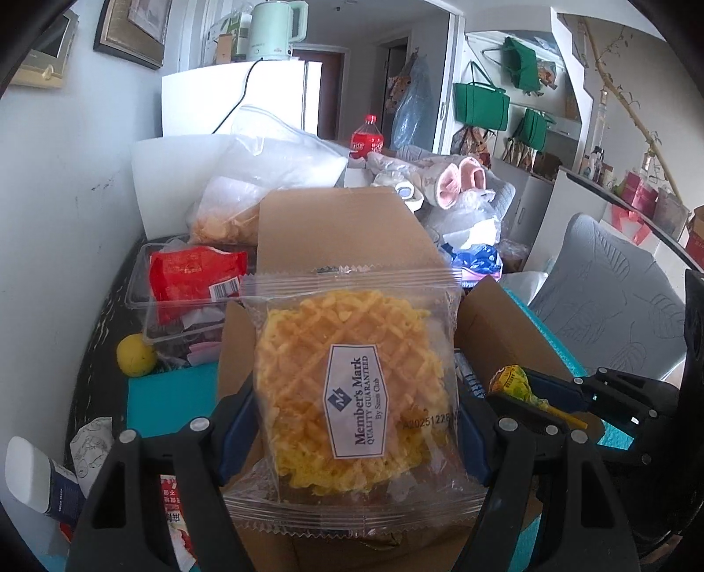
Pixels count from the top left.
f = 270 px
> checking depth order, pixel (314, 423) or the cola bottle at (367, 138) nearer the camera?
pixel (314, 423)
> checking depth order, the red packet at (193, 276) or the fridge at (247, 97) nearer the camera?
red packet
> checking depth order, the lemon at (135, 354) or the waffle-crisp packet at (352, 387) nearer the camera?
waffle-crisp packet
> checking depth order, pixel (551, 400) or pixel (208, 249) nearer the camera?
pixel (551, 400)
